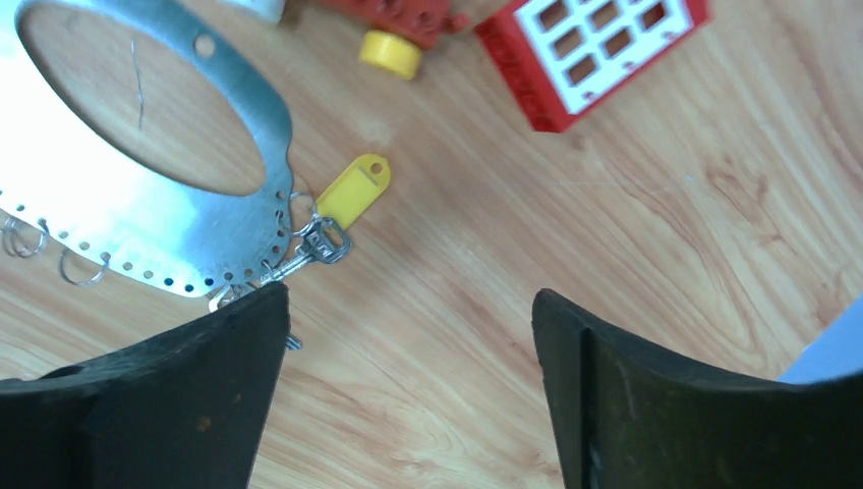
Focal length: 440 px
the white grid seen at (595,52) z distance from camera = 204 millimetres
fingers to the yellow tag seen at (352,193) forward along the gripper's axis = 84 millimetres
